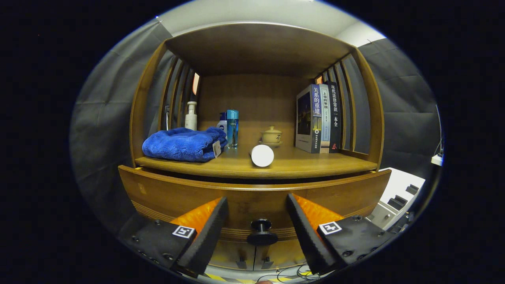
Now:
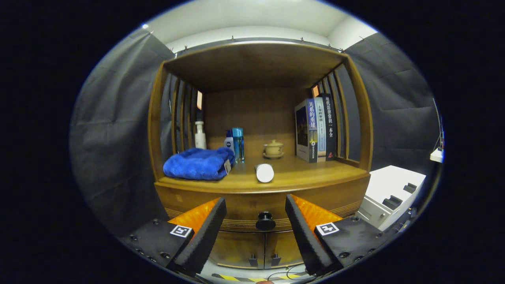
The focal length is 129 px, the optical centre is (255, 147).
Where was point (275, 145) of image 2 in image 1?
[274, 132]
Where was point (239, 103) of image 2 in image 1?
[237, 88]
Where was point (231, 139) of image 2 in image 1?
[225, 122]
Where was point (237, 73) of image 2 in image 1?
[239, 54]
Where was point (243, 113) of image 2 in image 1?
[240, 98]
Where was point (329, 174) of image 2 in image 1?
[336, 164]
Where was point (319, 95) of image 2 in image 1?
[324, 83]
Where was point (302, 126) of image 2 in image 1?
[304, 114]
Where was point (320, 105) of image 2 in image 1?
[325, 92]
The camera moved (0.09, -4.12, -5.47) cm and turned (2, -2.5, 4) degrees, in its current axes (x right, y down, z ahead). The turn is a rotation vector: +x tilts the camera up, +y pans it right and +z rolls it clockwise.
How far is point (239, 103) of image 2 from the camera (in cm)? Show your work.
Match in image 1: (237, 88)
Lens distortion: too large to triangulate
Depth ≈ 61.8 cm
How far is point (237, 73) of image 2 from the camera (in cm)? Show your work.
Match in image 1: (239, 54)
Lens distortion: too large to triangulate
Depth ≈ 41.2 cm
